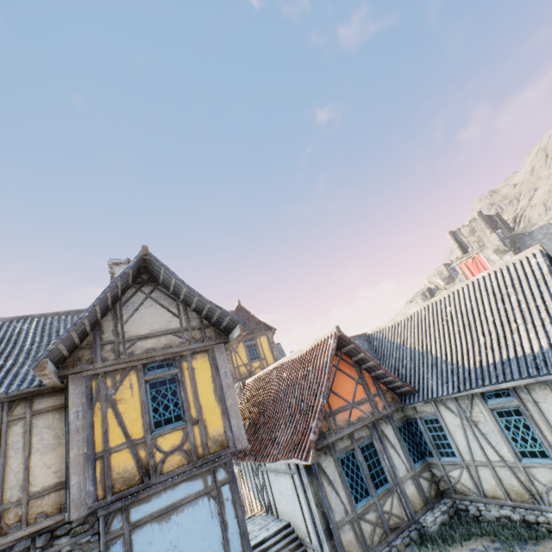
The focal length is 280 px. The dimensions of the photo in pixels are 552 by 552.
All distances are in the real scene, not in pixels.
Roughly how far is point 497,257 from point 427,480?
118 feet

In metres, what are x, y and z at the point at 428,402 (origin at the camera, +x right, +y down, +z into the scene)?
(5.14, 4.27, 9.32)

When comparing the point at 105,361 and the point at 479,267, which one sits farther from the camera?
the point at 479,267

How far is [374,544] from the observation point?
7582mm

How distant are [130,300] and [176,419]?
12.1 ft

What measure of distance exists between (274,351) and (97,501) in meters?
16.6

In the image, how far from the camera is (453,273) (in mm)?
39844

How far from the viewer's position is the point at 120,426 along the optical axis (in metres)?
6.81

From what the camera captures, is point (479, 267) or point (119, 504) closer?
point (119, 504)

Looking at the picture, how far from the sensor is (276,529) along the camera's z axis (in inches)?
332

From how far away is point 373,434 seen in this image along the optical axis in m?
9.18

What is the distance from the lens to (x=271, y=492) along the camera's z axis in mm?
9562

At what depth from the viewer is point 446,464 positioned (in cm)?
895

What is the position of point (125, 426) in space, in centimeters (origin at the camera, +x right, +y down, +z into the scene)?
(-374, 374, 686)

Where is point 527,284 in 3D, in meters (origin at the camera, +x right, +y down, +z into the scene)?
(7.18, 0.23, 7.89)

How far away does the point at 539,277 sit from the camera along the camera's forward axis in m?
7.70

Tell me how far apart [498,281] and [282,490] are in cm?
963

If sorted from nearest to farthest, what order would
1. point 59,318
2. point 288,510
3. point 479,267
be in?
point 288,510
point 59,318
point 479,267

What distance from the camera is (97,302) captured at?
22.7 feet

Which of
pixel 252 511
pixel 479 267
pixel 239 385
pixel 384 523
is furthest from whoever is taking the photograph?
pixel 479 267

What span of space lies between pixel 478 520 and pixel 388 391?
401cm

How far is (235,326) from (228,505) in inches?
177
